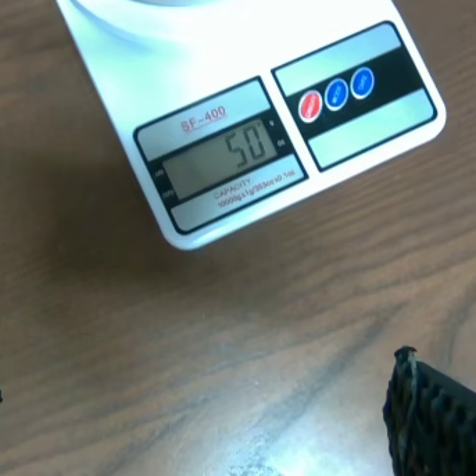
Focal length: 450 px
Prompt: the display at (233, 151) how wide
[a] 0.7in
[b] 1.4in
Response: [a]

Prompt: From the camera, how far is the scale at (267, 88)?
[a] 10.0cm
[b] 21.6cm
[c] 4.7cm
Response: [b]

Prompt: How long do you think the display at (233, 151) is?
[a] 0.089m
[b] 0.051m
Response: [b]

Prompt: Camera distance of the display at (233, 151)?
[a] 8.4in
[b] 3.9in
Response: [a]

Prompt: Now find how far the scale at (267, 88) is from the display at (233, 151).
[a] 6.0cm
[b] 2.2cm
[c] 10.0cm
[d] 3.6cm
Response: [d]

